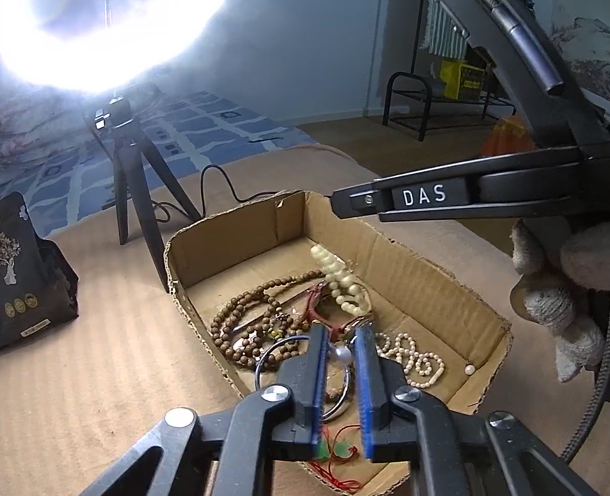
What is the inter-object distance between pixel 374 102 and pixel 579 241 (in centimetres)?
223.9

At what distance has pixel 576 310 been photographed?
0.292 feet

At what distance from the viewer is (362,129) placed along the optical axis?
177.0cm

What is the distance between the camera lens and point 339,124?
6.068 ft

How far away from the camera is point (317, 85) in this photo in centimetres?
171.3

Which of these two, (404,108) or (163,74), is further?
(404,108)

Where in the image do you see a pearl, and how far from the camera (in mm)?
(342,354), 226 mm

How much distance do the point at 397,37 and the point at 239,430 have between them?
7.807 ft

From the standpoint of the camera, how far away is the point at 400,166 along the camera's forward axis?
1.36 meters

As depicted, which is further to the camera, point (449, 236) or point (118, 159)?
point (449, 236)

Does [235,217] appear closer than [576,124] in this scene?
No

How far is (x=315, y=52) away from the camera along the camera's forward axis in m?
1.56

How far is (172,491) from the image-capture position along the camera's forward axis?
0.04m

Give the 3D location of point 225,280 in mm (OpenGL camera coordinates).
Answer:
(-81, -32, -305)

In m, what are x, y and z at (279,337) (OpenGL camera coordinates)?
(-0.022, -0.073, -0.245)

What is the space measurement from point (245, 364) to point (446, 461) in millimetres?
199

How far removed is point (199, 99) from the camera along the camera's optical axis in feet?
3.70

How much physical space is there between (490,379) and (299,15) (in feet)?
6.05
